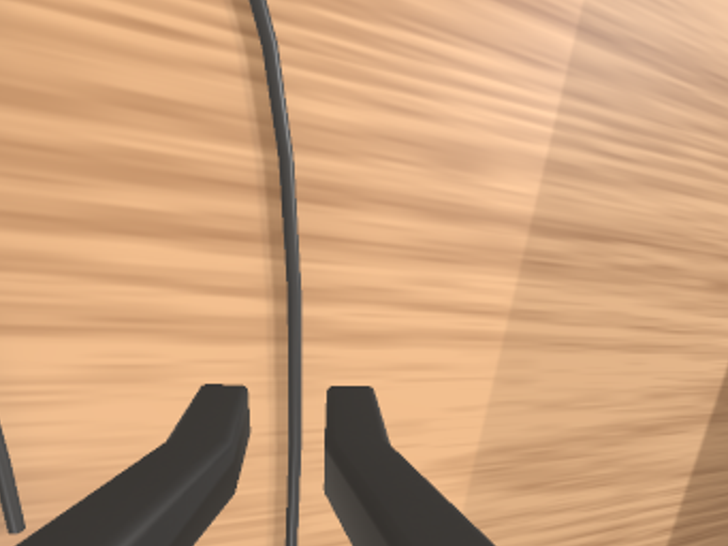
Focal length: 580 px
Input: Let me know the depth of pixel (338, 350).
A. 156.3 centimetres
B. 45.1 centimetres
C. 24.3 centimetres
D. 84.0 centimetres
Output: C
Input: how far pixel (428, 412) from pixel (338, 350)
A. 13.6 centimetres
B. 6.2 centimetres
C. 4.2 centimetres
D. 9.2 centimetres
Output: B
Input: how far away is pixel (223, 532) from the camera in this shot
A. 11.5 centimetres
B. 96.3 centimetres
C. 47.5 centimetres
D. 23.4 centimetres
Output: D
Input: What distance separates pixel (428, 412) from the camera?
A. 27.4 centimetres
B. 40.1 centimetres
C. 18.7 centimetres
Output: A
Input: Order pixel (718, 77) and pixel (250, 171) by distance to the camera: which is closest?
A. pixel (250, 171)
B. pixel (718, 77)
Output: A
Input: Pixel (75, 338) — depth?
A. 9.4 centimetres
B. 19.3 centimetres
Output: B
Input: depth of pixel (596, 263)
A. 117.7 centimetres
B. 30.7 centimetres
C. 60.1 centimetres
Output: B
